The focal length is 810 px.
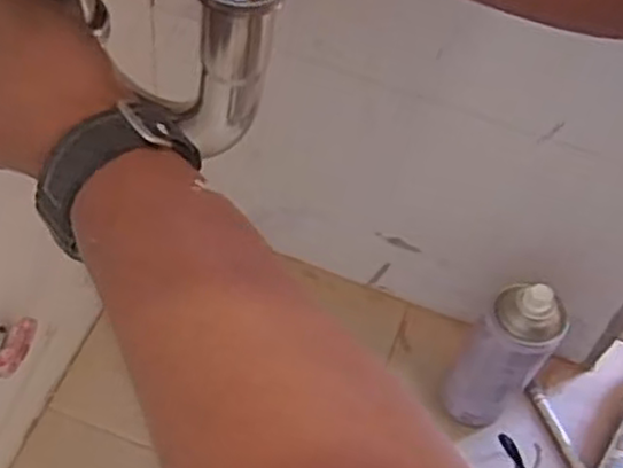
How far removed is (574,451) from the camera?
0.76 meters

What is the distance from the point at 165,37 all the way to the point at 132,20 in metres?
0.03

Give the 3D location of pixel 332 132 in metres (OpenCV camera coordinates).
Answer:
(0.016, -0.085, 0.713)

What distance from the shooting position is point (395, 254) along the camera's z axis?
79.8cm

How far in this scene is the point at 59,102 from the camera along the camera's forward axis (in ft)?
1.02

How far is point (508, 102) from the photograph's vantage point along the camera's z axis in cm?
62.8

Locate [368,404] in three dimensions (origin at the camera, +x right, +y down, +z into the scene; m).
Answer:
(0.018, 0.056, 0.260)

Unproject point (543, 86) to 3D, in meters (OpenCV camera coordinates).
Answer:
(0.163, -0.102, 0.611)

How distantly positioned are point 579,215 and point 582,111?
0.10 m

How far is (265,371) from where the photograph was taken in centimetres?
25.1

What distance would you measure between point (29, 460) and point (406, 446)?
554mm

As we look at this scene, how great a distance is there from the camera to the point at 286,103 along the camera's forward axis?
70.4 centimetres

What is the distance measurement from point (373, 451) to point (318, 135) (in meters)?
0.50

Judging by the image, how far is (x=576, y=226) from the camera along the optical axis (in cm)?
69.7

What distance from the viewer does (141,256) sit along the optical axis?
0.933ft

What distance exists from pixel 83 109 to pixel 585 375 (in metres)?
0.65

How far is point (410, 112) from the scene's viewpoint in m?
0.67
